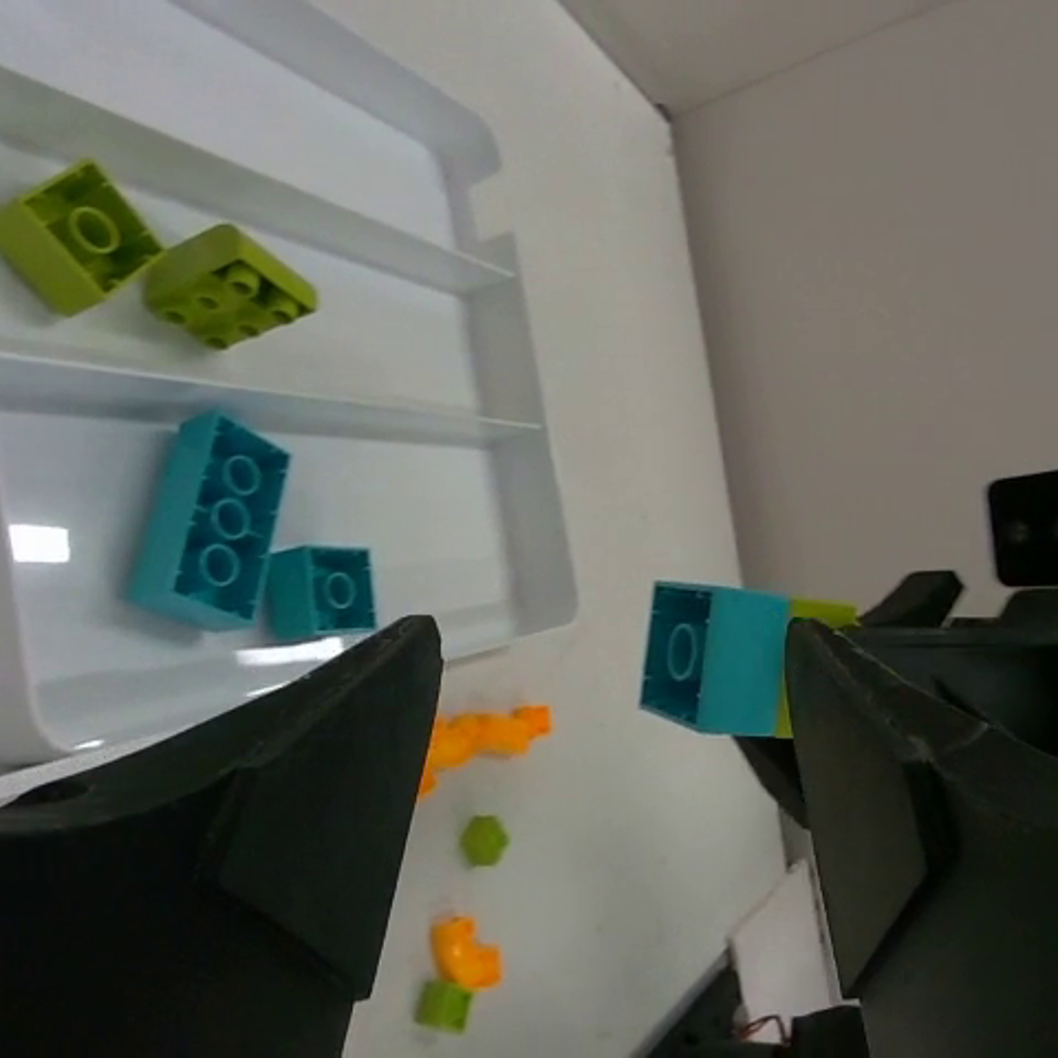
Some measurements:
the lime green brick at column 71, row 236 span across	4 cm.
camera depth of the white tray	40 cm.
the lime green brick at column 71, row 236 camera distance	24 cm.
true distance the lime green brick at column 71, row 236 to the white tray at column 411, row 373	17 cm.
